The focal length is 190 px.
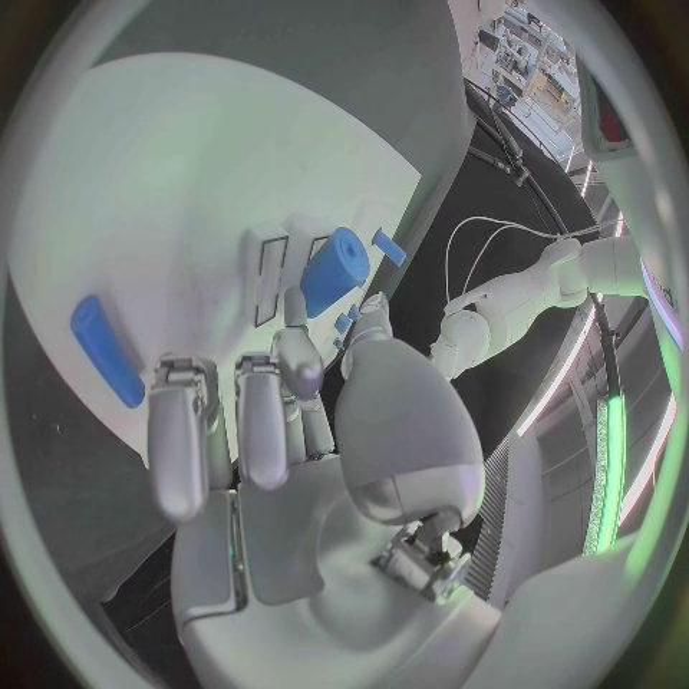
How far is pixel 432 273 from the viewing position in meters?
0.654

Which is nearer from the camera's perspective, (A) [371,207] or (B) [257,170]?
(B) [257,170]

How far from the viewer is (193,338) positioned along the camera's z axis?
0.322ft

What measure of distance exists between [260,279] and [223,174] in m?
0.052

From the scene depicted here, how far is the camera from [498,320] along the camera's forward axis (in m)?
0.278

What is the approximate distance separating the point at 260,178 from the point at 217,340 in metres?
0.087

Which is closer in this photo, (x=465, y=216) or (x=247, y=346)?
(x=247, y=346)

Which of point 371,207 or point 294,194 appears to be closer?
point 294,194

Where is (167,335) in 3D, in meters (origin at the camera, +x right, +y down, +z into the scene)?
(-0.091, -0.004, 0.081)

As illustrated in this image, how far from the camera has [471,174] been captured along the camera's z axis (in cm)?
46.3

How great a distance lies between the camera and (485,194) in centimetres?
45.9

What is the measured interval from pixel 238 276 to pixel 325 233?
6.0 centimetres

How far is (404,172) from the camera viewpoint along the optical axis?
7.65 inches

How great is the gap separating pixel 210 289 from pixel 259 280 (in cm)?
2.9

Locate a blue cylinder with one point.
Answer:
(333,272)

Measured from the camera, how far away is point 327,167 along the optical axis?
0.107 m

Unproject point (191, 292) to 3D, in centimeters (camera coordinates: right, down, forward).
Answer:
(-7.5, -2.1, 8.3)

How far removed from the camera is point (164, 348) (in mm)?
83

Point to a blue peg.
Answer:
(108, 349)
